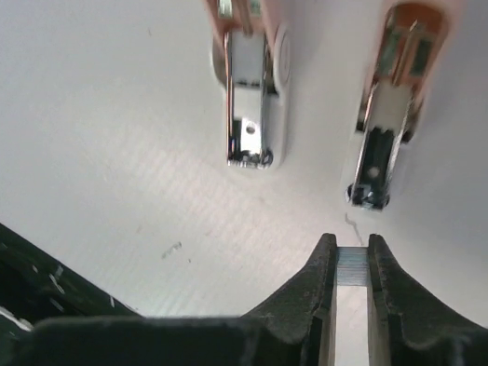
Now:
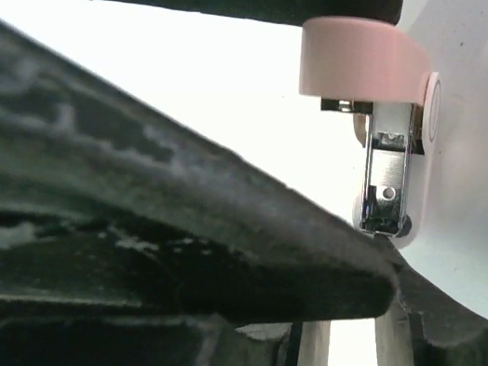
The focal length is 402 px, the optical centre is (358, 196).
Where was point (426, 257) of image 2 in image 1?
[282, 172]
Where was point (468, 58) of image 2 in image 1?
[312, 1]
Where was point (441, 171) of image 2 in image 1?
[293, 100]
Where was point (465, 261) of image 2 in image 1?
[313, 174]
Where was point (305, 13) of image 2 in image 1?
moved
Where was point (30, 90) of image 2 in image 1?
moved
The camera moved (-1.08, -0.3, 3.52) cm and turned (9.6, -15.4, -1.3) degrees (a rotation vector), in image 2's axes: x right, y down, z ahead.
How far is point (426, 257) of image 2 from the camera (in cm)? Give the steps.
Same point in image 1: (282, 172)
Lens distortion: small
Corrected for the turn = (282, 172) rotated by (-9.6, 15.4, 1.3) degrees = (391, 239)
Parallax in x = 391 - 426 = -35 px
Pixels from centre = 391 - 358 = 33 px
Depth = (focal length * move right - pixels from centre * move ahead) / parallax = (402 * (-1.08) - 33 * 3.52) / (-35) = (-434.16 - 116.16) / (-35) = -550.32 / (-35) = 15.7 cm
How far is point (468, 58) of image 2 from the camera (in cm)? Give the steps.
Same point in image 1: (312, 1)
Lens distortion: small
Corrected for the turn = (312, 1) rotated by (-9.6, 15.4, 1.3) degrees = (424, 78)
Parallax in x = 424 - 468 = -44 px
Pixels from centre = 424 - 358 = 66 px
Depth = (focal length * move right - pixels from centre * move ahead) / parallax = (402 * (-1.08) - 66 * 3.52) / (-44) = (-434.16 - 232.32) / (-44) = -666.48 / (-44) = 15.1 cm
